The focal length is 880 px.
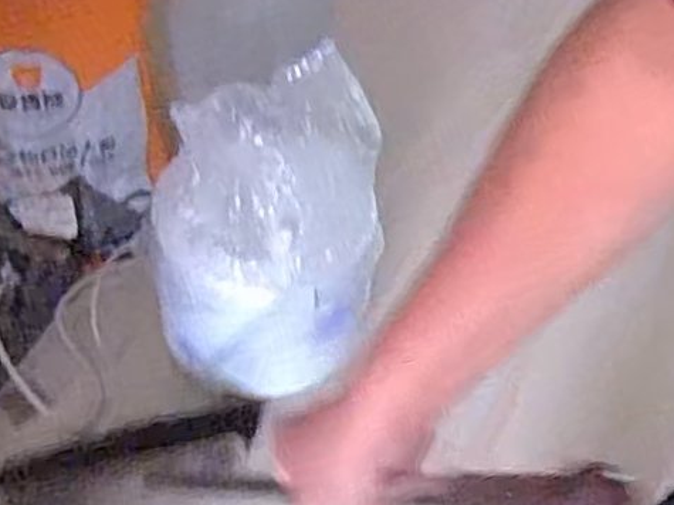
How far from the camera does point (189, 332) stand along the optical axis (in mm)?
1042

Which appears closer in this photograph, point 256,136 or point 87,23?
point 256,136

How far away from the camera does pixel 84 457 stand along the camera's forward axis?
103.8 cm

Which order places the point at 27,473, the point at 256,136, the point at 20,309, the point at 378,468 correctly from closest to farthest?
1. the point at 378,468
2. the point at 256,136
3. the point at 27,473
4. the point at 20,309

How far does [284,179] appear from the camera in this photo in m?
0.89

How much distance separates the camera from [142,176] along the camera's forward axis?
3.856 feet

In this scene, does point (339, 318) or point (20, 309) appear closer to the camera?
point (339, 318)

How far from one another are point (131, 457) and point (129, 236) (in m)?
0.31

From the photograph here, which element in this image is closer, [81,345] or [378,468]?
[378,468]

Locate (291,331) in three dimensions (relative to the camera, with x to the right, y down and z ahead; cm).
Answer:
(-5.2, 9.1, 101.7)

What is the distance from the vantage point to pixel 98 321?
3.873ft

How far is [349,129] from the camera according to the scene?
95.0 cm

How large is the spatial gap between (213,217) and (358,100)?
0.21 metres

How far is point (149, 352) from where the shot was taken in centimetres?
118.8

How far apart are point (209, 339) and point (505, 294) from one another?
27.99 inches

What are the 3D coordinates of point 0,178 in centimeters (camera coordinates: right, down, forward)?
(-42.4, -9.4, 111.7)

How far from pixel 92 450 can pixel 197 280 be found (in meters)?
0.25

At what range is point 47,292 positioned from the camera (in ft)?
3.83

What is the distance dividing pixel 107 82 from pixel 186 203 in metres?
0.23

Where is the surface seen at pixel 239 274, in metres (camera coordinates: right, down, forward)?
(-0.104, 0.023, 0.938)

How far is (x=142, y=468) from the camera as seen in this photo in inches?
41.13

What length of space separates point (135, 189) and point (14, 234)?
0.17 meters

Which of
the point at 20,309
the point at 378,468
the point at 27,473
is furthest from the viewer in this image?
the point at 20,309
